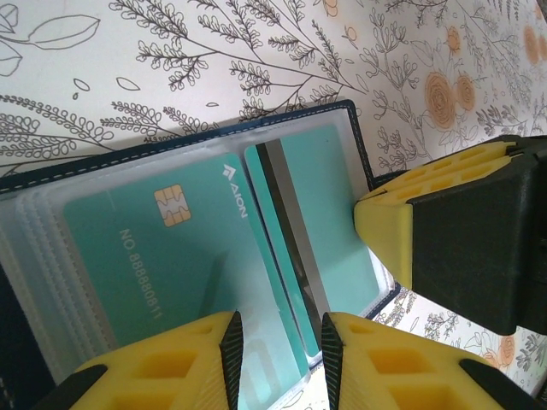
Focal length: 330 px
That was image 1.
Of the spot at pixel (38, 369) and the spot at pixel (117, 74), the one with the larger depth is the spot at pixel (117, 74).
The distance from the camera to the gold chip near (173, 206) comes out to 9.8 cm.
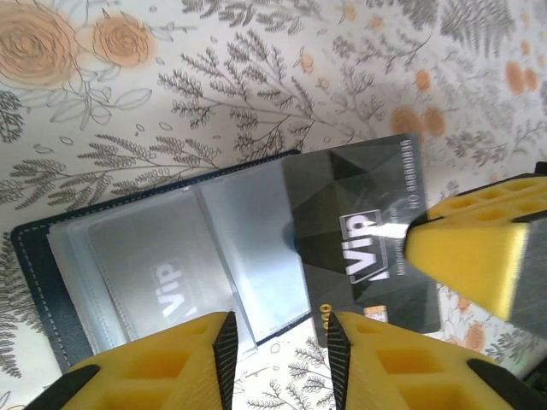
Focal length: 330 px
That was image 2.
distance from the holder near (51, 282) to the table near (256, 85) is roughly 15.5 cm
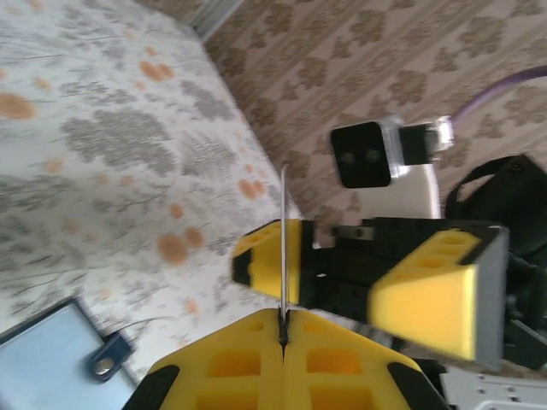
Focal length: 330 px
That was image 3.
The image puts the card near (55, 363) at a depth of 22.7 cm.
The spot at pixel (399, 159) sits 20.2 cm from the camera.
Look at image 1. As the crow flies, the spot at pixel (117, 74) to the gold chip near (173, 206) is 4.6 cm.
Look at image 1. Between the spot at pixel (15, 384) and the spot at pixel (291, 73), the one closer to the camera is the spot at pixel (15, 384).
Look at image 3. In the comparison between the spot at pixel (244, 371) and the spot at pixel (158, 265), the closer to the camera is the spot at pixel (244, 371).
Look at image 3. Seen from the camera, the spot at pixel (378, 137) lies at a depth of 19.7 cm.
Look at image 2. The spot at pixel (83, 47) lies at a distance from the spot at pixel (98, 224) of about 9.0 cm.
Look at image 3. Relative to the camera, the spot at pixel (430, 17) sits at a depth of 57.5 cm.
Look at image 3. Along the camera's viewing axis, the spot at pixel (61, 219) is 29.1 cm out.
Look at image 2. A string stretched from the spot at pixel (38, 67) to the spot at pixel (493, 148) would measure 39.2 cm.
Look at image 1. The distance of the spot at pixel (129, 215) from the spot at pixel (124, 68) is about 4.9 cm.
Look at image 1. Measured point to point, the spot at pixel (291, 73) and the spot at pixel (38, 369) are 13.5 cm apart.
